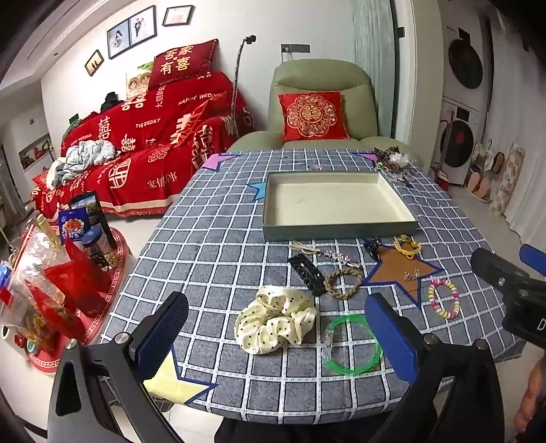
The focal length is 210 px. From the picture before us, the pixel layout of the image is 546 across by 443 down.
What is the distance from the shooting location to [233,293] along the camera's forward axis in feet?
0.94

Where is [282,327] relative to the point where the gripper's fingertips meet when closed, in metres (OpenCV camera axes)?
(0.008, 0.069, 0.084)

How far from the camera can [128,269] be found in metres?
0.63

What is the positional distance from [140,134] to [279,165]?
1705mm

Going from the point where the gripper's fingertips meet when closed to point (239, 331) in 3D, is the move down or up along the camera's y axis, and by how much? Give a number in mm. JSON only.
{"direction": "down", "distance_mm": 81}

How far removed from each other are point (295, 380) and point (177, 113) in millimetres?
1908

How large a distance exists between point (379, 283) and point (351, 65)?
1.61 m

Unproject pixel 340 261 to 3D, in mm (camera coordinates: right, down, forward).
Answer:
(102, 45, 315)

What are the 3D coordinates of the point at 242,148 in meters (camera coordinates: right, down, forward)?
(-0.160, -0.413, 0.954)

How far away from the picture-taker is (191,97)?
1385 mm

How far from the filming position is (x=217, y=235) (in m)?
0.38

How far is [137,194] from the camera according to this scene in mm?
1254

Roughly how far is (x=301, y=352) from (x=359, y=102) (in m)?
1.52

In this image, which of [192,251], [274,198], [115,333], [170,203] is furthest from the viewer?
[170,203]

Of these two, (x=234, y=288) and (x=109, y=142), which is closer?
(x=234, y=288)

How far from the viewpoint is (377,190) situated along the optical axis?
474 millimetres

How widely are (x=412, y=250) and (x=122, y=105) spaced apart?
2423mm

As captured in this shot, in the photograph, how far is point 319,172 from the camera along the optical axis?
494 millimetres

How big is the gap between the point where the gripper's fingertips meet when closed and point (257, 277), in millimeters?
180

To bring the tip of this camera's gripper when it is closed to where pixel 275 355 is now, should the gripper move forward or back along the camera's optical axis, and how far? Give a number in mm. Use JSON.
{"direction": "forward", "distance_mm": 85}

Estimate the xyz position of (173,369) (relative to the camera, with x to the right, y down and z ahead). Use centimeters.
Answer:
(-12.5, 16.7, 19.5)

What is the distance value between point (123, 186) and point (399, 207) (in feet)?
5.30

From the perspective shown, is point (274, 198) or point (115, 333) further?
point (274, 198)

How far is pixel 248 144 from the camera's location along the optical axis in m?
0.97

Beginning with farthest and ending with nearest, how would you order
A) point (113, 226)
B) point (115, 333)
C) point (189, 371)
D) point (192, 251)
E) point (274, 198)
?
point (113, 226), point (274, 198), point (192, 251), point (115, 333), point (189, 371)

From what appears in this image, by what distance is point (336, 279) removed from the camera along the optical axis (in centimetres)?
29.3

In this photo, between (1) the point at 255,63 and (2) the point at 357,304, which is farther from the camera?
(1) the point at 255,63
